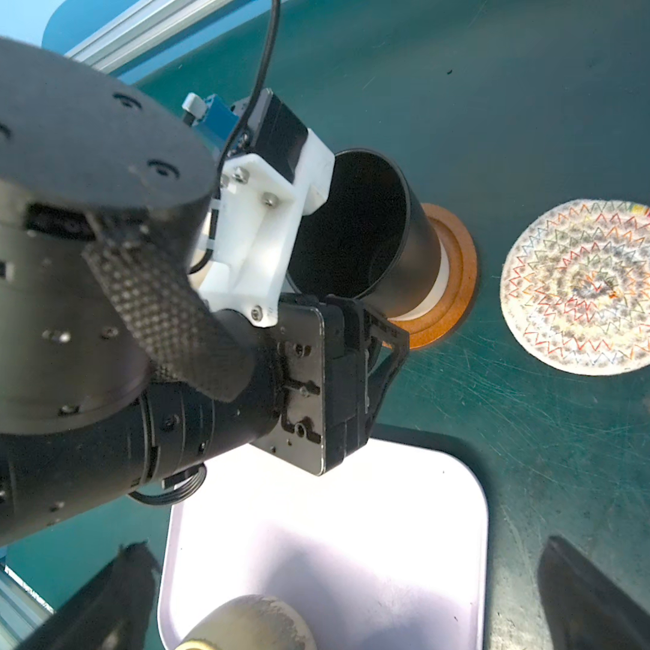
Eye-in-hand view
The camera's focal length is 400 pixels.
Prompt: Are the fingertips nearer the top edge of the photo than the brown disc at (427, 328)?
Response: no

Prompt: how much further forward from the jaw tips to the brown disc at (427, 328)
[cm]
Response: about 21.0cm

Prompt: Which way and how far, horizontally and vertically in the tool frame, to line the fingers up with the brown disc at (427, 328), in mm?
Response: right by 71mm, down by 46mm

